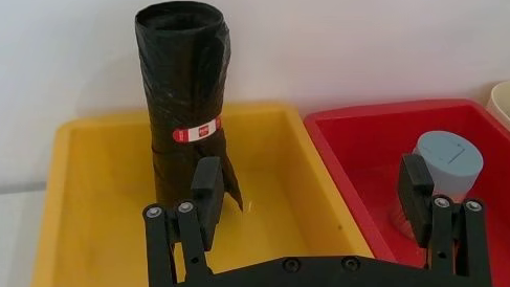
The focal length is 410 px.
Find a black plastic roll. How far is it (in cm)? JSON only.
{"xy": [183, 36], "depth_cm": 23.1}
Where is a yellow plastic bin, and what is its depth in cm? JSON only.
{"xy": [90, 274], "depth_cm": 28.6}
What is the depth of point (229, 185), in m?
0.322
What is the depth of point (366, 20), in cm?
32.7
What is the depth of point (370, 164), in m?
0.414
